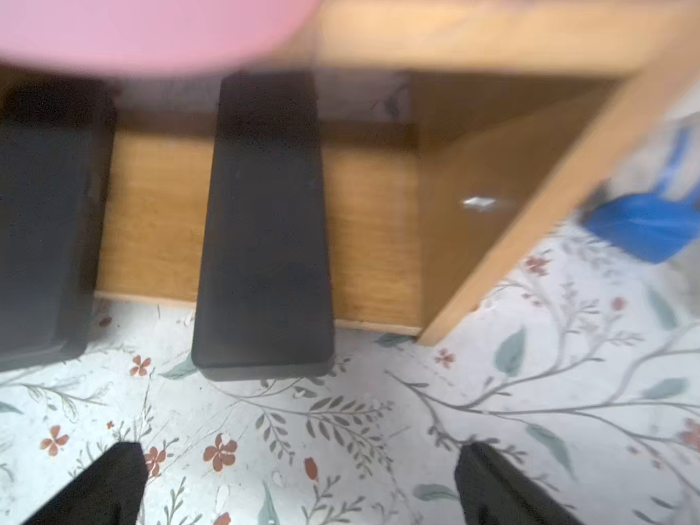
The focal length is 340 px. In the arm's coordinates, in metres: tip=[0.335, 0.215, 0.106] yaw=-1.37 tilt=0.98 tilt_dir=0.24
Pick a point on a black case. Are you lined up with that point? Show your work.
Black case: at (265, 328)
Where the gripper would land if it went straight down: (313, 473)
Error right in the picture ≈ -0.021 m
Error up in the picture ≈ 0.057 m
Picture right, in the arm's axes = (cos(yaw), sin(yaw)) = (cos(-1.37), sin(-1.37)) = (0.199, -0.980)
Picture up, in the arm's axes = (-sin(yaw), cos(yaw)) = (0.980, 0.199)
Move = error right * picture right + error up * picture up = -0.021 * (0.199, -0.980) + 0.057 * (0.980, 0.199) = (0.052, 0.032) m
Goal = tip + move = (0.335, 0.215) + (0.052, 0.032) = (0.387, 0.247) m
Distance to move = sqrt(0.052^2 + 0.032^2) = 0.061 m
Lined up (within 0.02 m)? 0.061 >= 0.02, so no
